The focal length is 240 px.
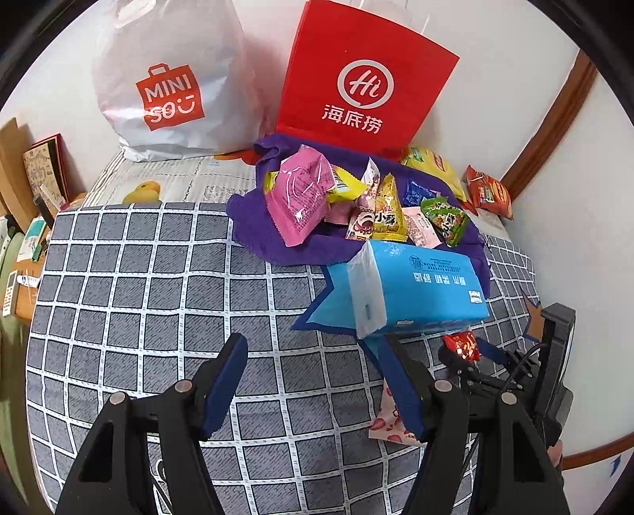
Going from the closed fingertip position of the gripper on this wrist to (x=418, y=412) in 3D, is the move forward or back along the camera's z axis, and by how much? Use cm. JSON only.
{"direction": "back", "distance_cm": 6.5}

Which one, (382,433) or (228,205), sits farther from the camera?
(228,205)

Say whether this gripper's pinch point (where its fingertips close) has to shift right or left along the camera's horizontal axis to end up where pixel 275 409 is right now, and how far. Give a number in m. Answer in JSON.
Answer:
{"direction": "left", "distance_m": 0.031}

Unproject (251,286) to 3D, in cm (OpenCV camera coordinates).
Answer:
(-6.0, 1.1, 23.5)

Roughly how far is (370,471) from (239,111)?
17.73 inches

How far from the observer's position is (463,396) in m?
0.065

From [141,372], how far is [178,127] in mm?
307

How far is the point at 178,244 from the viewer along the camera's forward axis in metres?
0.232

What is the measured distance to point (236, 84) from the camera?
23.3cm

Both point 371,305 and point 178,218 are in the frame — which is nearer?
point 371,305

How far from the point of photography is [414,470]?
16.9cm

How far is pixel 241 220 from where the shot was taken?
0.743 feet

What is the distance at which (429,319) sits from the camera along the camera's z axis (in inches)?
8.04

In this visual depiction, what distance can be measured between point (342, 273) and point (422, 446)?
0.207 metres

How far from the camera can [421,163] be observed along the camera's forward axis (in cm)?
40.9

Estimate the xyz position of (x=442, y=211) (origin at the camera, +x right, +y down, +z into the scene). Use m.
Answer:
(0.198, -0.097, 0.325)

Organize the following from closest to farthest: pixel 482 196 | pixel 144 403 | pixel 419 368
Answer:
pixel 144 403, pixel 419 368, pixel 482 196

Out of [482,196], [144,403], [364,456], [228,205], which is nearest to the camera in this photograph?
[144,403]

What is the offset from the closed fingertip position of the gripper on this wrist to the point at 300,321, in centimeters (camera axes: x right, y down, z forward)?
(-1.2, 0.9, 9.8)

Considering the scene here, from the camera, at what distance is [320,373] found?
0.677 feet

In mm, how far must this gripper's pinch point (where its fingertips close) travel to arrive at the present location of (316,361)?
92

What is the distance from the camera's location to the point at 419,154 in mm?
416

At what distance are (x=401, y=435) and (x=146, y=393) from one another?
0.754ft

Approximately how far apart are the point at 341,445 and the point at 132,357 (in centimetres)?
20.0

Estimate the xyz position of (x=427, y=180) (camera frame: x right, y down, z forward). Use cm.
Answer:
(21.9, -18.1, 40.4)

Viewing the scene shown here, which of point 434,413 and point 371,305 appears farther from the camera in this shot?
point 371,305

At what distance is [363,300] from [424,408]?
168mm
